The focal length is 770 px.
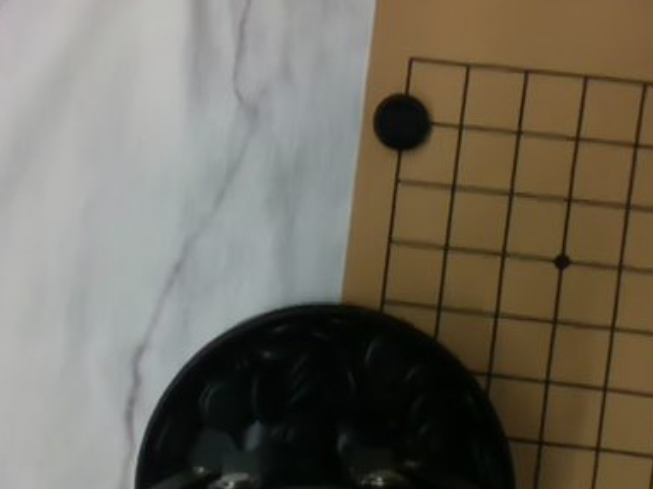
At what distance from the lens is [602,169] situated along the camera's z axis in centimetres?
30.0

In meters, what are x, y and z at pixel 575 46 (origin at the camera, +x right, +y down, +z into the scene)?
(0.096, -0.076, 0.298)

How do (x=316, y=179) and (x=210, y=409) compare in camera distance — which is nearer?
(x=210, y=409)

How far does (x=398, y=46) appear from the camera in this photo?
0.299m

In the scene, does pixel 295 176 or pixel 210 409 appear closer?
pixel 210 409

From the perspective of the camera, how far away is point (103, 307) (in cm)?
30.2

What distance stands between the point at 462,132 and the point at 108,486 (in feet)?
0.645

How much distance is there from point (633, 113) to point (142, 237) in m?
0.196

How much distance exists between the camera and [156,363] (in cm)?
30.3

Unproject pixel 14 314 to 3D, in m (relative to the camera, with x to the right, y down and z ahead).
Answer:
(-0.122, 0.027, 0.303)

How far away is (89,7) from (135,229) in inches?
3.44

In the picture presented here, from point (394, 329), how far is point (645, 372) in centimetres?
11.1

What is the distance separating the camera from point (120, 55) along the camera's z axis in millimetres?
300

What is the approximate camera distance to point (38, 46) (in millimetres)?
300

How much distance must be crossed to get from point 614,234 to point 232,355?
0.154 metres

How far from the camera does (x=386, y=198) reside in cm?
30.1

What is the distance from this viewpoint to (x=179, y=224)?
0.989 ft

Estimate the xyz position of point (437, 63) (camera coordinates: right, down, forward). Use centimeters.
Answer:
(4.3, -7.0, 29.9)

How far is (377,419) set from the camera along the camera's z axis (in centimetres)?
26.1

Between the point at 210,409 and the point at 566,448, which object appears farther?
the point at 566,448

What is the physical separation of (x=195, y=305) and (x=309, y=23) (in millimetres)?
119
